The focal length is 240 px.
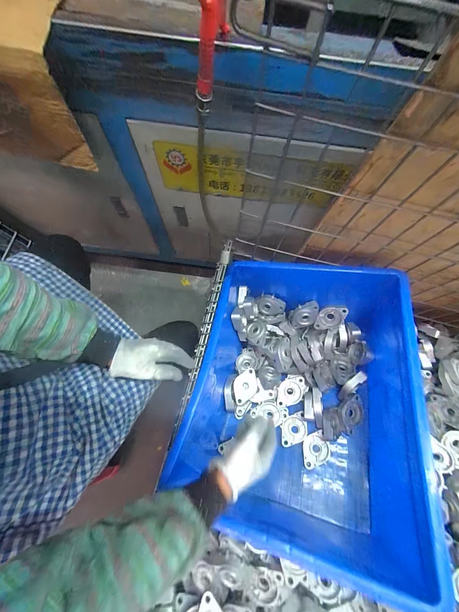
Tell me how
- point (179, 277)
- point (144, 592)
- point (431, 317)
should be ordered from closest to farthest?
point (144, 592), point (431, 317), point (179, 277)

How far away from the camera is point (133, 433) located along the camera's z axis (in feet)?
2.799

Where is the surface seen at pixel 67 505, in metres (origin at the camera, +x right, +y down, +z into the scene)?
(-0.228, 0.280, 0.335)

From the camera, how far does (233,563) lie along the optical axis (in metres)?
0.463

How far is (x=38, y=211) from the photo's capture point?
68.5 centimetres

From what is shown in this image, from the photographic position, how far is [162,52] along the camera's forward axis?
1.064 feet

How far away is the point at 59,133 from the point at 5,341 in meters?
0.347

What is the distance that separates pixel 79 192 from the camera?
0.600 m

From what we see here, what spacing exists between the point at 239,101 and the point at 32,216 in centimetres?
69.1

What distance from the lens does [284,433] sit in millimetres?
629

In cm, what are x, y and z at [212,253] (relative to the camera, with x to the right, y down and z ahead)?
(-5.7, -17.5, 79.3)

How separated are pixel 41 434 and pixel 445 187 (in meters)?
0.691

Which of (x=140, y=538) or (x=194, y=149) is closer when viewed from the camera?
(x=140, y=538)

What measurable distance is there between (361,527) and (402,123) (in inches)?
28.69

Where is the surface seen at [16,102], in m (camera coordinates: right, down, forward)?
(-0.321, -0.308, 0.360)

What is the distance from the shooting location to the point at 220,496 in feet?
1.030

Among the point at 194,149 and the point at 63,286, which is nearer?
the point at 194,149

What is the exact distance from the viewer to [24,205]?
0.668 m

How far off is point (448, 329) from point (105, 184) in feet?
3.500

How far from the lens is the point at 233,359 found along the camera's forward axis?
0.742 metres

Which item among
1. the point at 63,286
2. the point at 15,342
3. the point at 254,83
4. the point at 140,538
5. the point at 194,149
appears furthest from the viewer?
the point at 63,286

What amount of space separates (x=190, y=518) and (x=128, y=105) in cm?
59.8

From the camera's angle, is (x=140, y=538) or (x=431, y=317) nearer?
(x=140, y=538)
